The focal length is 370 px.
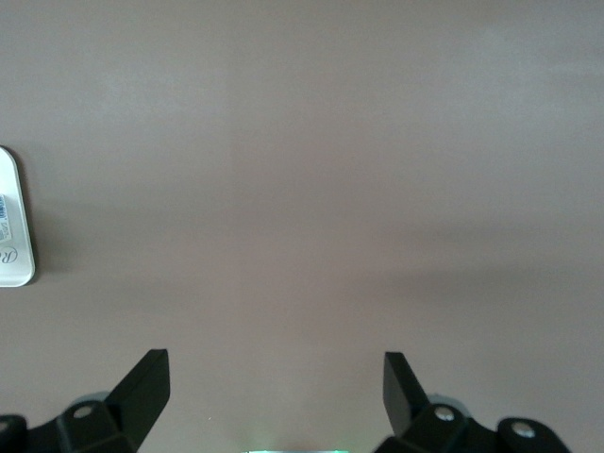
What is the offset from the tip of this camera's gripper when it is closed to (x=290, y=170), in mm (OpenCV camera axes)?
(-10, -145, 376)

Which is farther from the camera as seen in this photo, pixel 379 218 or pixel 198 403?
pixel 198 403

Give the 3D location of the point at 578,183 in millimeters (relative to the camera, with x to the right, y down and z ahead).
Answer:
(408, -66, 539)

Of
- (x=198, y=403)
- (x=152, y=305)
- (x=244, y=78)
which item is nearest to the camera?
(x=244, y=78)

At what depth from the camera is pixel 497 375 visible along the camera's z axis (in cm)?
61.3

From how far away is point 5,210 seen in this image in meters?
0.55

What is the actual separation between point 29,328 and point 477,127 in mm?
777

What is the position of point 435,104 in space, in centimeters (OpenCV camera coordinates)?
(18.6, -17.6, 51.6)

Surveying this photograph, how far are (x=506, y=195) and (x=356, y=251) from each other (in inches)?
9.42

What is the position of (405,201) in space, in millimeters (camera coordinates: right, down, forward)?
(151, -40, 548)

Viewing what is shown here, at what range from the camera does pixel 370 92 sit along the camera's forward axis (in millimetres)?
514

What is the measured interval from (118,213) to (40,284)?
0.604ft

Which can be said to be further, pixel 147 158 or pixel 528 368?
pixel 528 368

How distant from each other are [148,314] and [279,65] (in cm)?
43.8

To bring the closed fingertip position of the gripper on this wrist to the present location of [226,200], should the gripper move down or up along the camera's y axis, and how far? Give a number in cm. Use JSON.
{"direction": "up", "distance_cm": 10.1}

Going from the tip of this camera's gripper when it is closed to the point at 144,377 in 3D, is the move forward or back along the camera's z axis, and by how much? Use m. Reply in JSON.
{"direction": "back", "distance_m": 0.037}

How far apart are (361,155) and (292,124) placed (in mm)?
111

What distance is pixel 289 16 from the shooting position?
49.4 centimetres

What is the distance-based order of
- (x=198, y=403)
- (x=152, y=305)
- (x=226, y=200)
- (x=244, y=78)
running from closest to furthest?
(x=244, y=78) → (x=226, y=200) → (x=152, y=305) → (x=198, y=403)

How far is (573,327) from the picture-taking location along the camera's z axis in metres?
0.59

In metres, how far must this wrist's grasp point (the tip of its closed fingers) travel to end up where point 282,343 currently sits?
0.46

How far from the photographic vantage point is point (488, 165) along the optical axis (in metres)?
0.53

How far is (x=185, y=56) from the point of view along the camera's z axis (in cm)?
50.6

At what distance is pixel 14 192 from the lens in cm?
54.0

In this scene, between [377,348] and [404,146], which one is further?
[377,348]

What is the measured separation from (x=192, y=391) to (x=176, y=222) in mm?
298

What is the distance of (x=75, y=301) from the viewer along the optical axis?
0.59 metres
